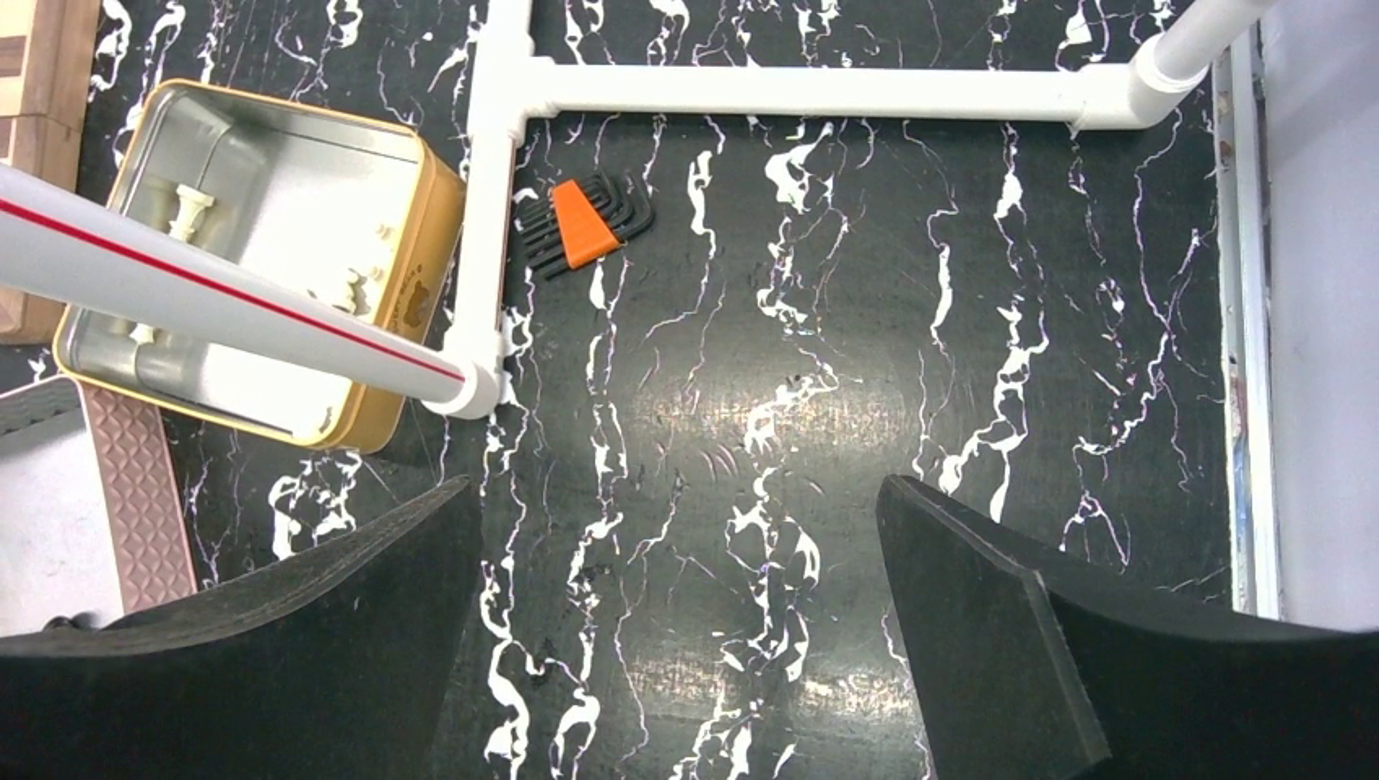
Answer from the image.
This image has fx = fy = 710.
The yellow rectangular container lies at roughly 440 mm from the camera.
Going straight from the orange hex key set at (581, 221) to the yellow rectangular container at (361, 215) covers 144 mm.
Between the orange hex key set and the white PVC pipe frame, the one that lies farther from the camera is the orange hex key set.
